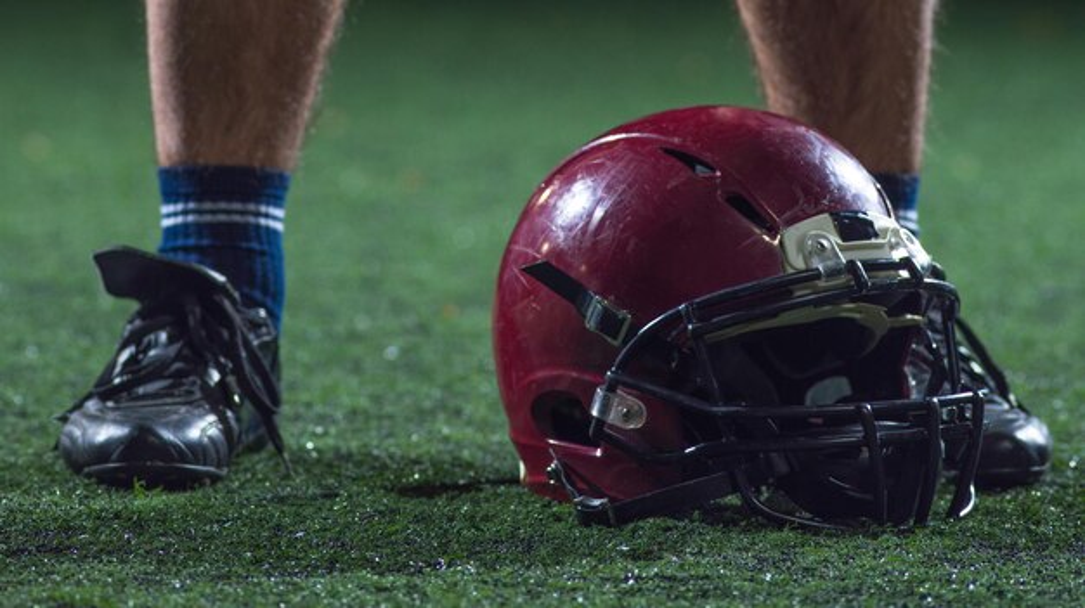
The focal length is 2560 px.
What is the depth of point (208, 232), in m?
1.77
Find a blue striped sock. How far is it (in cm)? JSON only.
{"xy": [229, 226], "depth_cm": 177.0}
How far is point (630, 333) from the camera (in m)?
1.50
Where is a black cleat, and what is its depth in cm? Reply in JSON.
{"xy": [175, 380], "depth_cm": 170.2}
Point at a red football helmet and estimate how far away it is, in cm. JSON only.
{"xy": [727, 329], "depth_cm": 146.9}
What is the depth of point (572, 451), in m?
1.56
